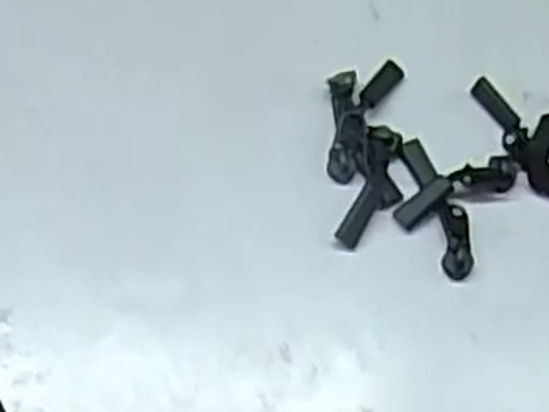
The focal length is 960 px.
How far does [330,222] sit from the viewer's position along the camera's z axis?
361 millimetres

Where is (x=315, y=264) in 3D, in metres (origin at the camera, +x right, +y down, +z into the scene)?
(0.015, 0.021, 0.354)

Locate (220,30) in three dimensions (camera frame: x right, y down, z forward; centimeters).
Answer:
(-2.3, -7.4, 40.4)

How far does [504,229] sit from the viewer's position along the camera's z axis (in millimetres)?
364

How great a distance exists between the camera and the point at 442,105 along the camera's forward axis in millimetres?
387

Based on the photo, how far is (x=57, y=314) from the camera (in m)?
0.34

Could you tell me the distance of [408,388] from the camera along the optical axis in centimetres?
33.5

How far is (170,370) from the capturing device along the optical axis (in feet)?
1.09

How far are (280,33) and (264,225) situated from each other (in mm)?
91

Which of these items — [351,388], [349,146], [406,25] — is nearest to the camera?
[351,388]

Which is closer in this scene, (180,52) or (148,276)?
(148,276)

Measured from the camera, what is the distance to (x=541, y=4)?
1.352ft

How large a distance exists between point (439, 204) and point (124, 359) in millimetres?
129

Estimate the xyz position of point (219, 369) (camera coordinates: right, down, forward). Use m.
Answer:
(-0.019, 0.057, 0.334)

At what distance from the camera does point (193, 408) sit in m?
0.33

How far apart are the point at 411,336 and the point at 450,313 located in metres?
0.02

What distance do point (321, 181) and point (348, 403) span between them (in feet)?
0.28

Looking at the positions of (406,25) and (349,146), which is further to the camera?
(406,25)

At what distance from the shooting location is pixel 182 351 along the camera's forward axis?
0.34 metres

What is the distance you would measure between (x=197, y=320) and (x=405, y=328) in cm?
7.4

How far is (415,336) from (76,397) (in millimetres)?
120

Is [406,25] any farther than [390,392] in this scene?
Yes

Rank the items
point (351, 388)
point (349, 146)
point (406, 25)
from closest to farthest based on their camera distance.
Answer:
point (351, 388), point (349, 146), point (406, 25)
